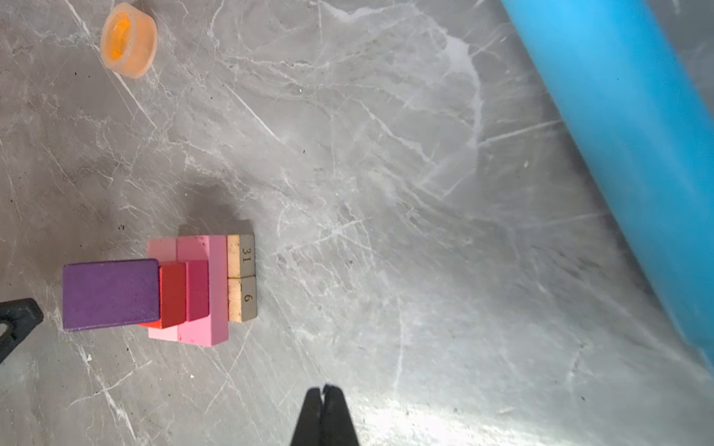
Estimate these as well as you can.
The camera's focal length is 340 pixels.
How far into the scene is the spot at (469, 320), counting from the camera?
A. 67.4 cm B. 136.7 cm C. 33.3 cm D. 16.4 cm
D.
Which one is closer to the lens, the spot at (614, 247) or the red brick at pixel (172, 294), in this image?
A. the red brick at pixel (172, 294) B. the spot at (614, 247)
B.
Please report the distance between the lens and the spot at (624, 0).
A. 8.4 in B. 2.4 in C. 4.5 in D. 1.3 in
C.
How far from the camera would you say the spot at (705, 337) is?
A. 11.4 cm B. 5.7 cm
A.
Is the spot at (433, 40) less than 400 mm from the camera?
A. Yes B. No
A.
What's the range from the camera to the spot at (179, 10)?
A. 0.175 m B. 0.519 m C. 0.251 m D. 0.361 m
C.
